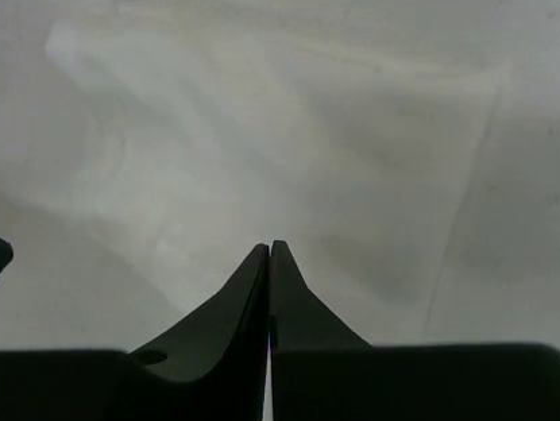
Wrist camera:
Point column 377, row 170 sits 18.6 cm from the camera.
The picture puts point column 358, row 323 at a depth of 20.4 cm.
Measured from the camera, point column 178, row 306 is 25.6 cm away.
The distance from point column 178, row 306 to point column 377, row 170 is 12.3 cm.
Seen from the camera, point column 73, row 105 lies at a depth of 26.9 cm.
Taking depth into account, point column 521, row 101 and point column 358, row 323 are 9.9 cm apart.
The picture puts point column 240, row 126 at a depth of 21.5 cm.
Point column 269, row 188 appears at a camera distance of 21.3 cm.
